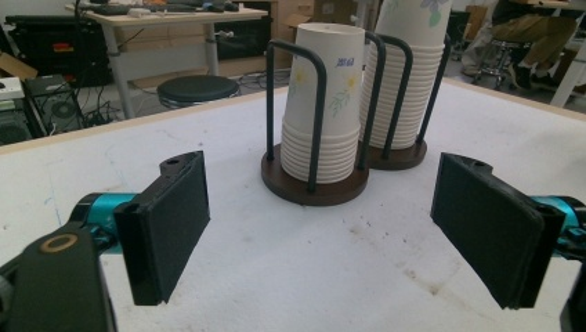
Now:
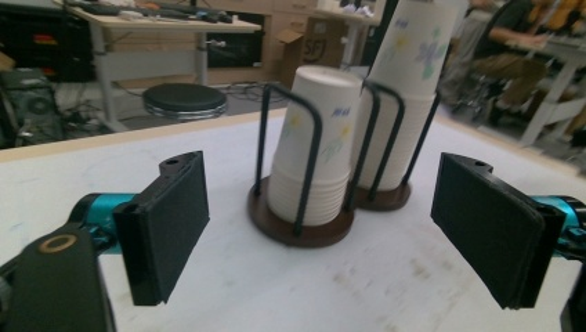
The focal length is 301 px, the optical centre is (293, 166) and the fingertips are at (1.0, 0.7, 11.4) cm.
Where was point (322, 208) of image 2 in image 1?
[335, 164]
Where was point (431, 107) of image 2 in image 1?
[442, 57]
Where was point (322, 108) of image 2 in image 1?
[326, 58]
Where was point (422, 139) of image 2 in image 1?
[434, 92]
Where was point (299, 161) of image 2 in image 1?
[307, 118]
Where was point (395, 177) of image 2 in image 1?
[409, 134]
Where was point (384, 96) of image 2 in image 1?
[391, 48]
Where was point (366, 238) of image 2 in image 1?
[382, 194]
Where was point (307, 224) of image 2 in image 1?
[321, 182]
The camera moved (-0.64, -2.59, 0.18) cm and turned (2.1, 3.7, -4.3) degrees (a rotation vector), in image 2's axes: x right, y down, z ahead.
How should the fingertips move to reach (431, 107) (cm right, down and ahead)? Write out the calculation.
Same point in image 1: (442, 57)
Lens distortion: small
Without the rotation = (442, 57) rotated by (-2.1, -3.7, 4.3) degrees = (424, 83)
Parallax in y = 83 − 107 = -24 px
Pixels from centre = 83 − 166 = -83 px
Depth = (focal length × move down − pixels from centre × move ahead) / parallax = (301 × (-2.59) − (-83) × 0.18) / (-24) = (-779.59 − (-14.94)) / (-24) = -764.65 / (-24) = 31.9 cm
Right of the camera ≈ 14.8 cm
Down from the camera ≈ -6.3 cm
From the fingertips = (right, down, depth) − fingertips = (14.8, -6.3, 31.9) − (1.0, 0.7, 11.4) = (13.8, -7.0, 20.5) cm
Would closing now pinch that exact spot? no
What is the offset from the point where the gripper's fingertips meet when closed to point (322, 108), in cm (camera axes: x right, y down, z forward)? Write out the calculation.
Same point in image 1: (326, 58)
Lens distortion: small
Without the rotation = (326, 58) rotated by (-2.1, -3.7, 4.3) degrees = (314, 73)
Parallax in y = 73 − 108 = -35 px
Pixels from centre = 73 − 166 = -93 px
Depth = (focal length × move down − pixels from centre × move ahead) / parallax = (301 × (-2.59) − (-93) × 0.18) / (-35) = (-779.59 − (-16.74)) / (-35) = -762.85 / (-35) = 21.8 cm
Right of the camera = (x − centre x) × depth / focal length = (322 − 293) × 21.8 / 301 = 2.1 cm
Down from the camera = (y − centre y) × depth / focal length = (108 − 166) × 21.8 / 301 = -4.2 cm
From the fingertips = (right, down, depth) − fingertips = (2.1, -4.2, 21.8) − (1.0, 0.7, 11.4) = (1.1, -4.9, 10.4) cm
Would closing now pinch that exact spot? no
